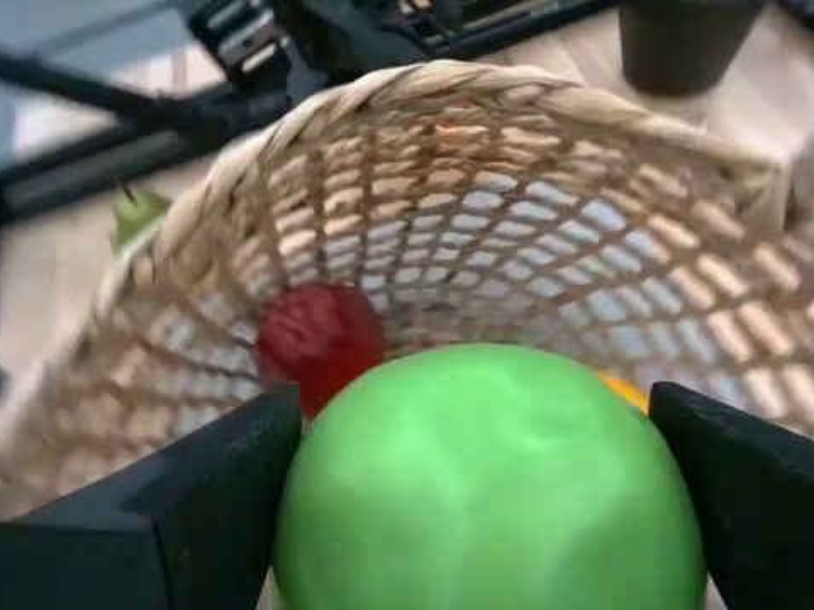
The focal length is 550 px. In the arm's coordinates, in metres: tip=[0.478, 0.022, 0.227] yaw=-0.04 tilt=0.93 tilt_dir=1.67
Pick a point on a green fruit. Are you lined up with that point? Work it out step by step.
Green fruit: at (487, 497)
Where the gripper would land, going straight down: (485, 401)
Gap right in the picture ≈ 0.002 m
Gap up in the picture ≈ -0.025 m
Picture right, in the arm's axes = (cos(yaw), sin(yaw)) = (cos(-0.04), sin(-0.04)) = (0.999, -0.040)
Picture up, in the arm's axes = (-sin(yaw), cos(yaw)) = (0.040, 0.999)
Move = gap right · picture right + gap up · picture up = 0.002 · (0.999, -0.040) + (-0.025) · (0.040, 0.999) = (0.001, -0.025) m
Target = tip + move = (0.478, 0.022) + (0.001, -0.025) = (0.479, -0.003) m
Distance to move = √(0.001² + (-0.025)²) = 0.025 m
Lined up (within 0.02 m)? 0.025 ≥ 0.02, so no
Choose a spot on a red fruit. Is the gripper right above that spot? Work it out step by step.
Red fruit: at (321, 344)
Where the gripper would land, going straight down: (485, 401)
Gap right in the picture ≈ -0.096 m
Gap up in the picture ≈ 0.093 m
Picture right, in the arm's axes = (cos(yaw), sin(yaw)) = (cos(-0.04), sin(-0.04)) = (0.999, -0.040)
Picture up, in the arm's axes = (-sin(yaw), cos(yaw)) = (0.040, 0.999)
Move = gap right · picture right + gap up · picture up = -0.096 · (0.999, -0.040) + 0.093 · (0.040, 0.999) = (-0.092, 0.097) m
Target = tip + move = (0.478, 0.022) + (-0.092, 0.097) = (0.386, 0.119) m
Distance to move = √((-0.092)² + 0.097²) = 0.134 m
Lined up (within 0.02 m)? 0.134 ≥ 0.02, so no
